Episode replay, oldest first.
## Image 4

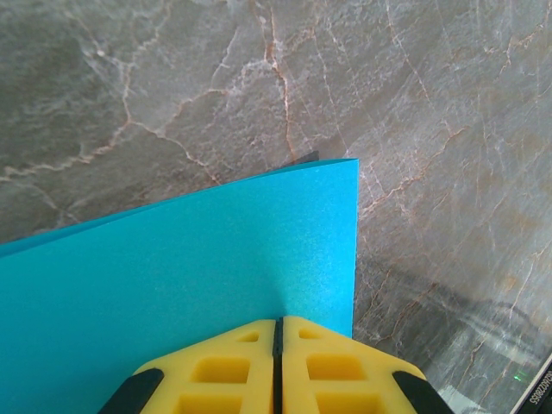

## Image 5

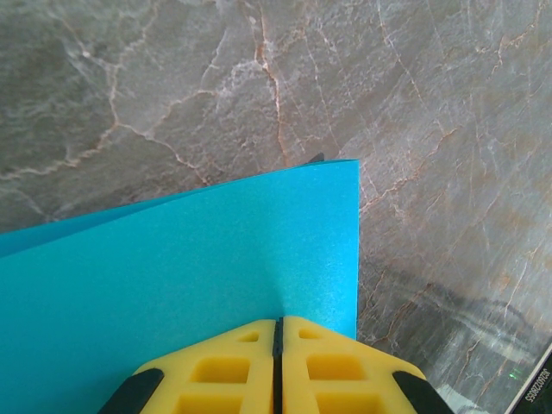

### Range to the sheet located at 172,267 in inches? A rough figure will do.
approx. 3 inches

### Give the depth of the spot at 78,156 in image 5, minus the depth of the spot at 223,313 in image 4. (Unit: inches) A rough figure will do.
-1 inch

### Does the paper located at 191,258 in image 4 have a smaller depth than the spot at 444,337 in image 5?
yes

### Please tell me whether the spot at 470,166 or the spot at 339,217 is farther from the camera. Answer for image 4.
the spot at 470,166

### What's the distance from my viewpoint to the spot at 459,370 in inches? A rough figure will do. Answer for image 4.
approx. 7 inches

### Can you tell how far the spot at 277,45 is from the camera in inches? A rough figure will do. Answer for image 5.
approx. 3 inches

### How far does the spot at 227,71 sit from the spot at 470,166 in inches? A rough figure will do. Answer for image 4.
approx. 4 inches

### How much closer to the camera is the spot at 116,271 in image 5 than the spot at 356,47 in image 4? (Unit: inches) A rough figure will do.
1 inch

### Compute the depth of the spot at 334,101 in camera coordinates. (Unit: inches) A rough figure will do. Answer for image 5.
approx. 3 inches

